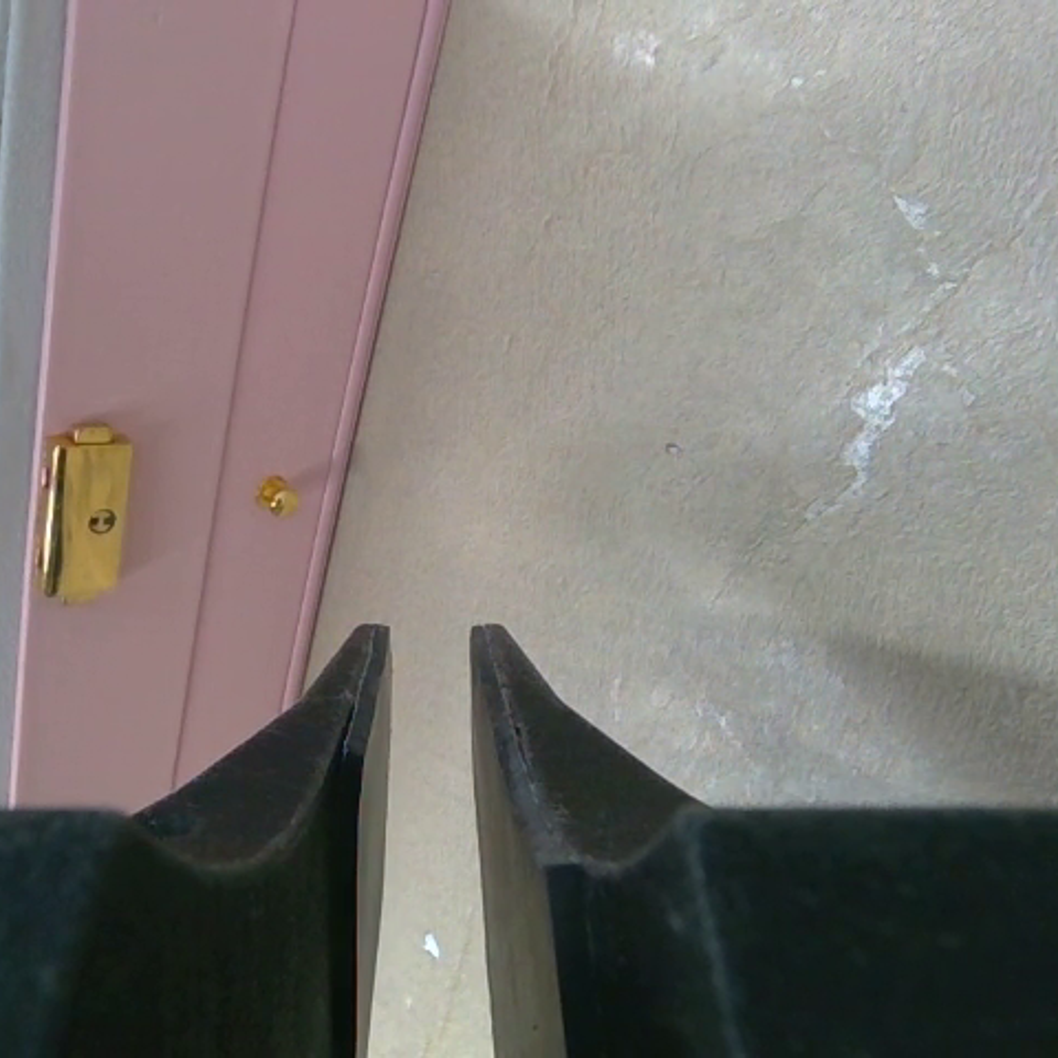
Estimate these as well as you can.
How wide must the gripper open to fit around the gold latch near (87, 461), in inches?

0.6 inches

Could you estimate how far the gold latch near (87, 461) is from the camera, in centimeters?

18.3 centimeters

